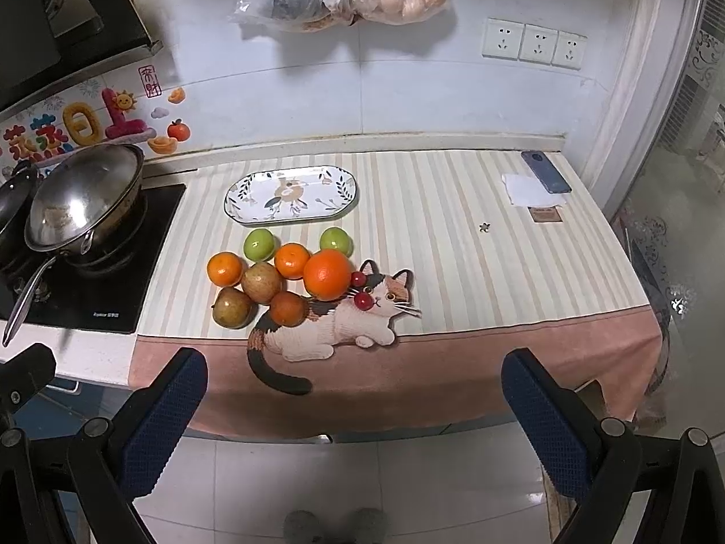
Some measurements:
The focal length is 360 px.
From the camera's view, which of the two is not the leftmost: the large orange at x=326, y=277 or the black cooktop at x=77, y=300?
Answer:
the large orange
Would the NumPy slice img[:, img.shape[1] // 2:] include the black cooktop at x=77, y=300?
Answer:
no
